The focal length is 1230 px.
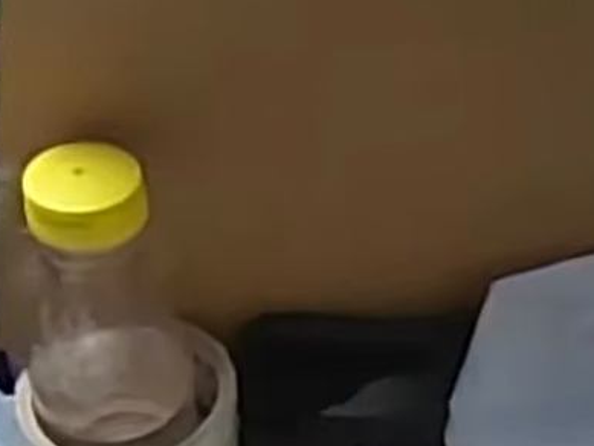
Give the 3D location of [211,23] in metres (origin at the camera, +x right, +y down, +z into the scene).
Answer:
(-0.030, -0.071, 0.456)

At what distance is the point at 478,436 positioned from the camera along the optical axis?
0.51 meters

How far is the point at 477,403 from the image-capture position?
0.51 m

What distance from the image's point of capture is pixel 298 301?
21.78 inches

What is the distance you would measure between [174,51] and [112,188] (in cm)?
5.9

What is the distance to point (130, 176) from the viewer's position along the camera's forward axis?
440mm

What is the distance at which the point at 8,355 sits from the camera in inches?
21.72

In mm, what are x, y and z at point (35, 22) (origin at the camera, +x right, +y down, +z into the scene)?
(-86, -66, 432)

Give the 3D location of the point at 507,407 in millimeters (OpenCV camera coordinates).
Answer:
(88, 77, 505)

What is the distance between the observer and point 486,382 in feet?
1.67

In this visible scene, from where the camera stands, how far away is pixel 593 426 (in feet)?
1.64

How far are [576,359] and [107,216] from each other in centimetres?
20.0

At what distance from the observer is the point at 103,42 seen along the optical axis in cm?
44.7

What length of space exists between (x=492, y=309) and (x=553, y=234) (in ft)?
0.21

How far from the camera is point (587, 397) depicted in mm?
499
